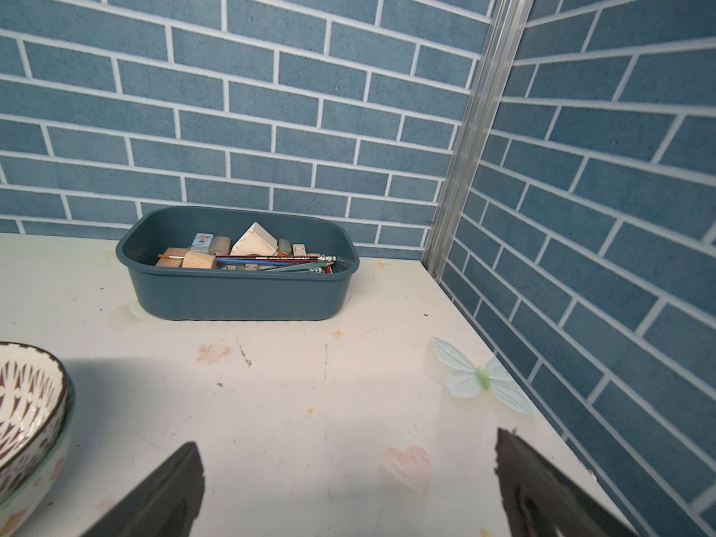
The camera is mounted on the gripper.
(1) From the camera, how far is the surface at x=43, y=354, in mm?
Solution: About 176 mm
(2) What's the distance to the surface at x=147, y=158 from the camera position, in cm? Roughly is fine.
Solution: About 42 cm
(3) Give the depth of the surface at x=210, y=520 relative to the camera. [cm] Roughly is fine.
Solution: About 17 cm
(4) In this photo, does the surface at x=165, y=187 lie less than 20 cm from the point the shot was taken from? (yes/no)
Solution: No
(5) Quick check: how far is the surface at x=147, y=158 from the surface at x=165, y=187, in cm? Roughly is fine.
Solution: About 4 cm
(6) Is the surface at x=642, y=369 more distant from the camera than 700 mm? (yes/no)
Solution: No
